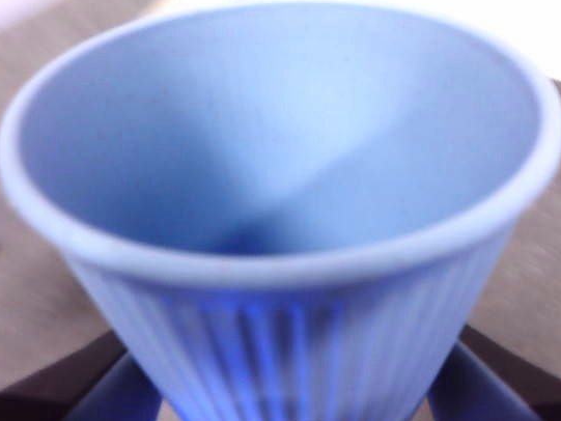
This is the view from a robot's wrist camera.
Input: Next, the distance between the blue ribbed cup at (x=288, y=229) and the spot at pixel (x=446, y=180). Give it in m. Answer in JSON.
Output: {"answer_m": 0.050}
Input: Next, the distance between the spot at pixel (x=219, y=13) and the spot at pixel (x=105, y=11). Give it in m. Answer in JSON.
Output: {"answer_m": 0.811}
Input: Next, the distance between the spot at pixel (x=275, y=165) and the spot at pixel (x=405, y=25). Give it in m. Answer in JSON.
Output: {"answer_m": 0.046}
Input: Next, the distance between the spot at pixel (x=90, y=97) and the spot at pixel (x=152, y=43). Give it in m. Answer in JSON.
Output: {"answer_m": 0.019}
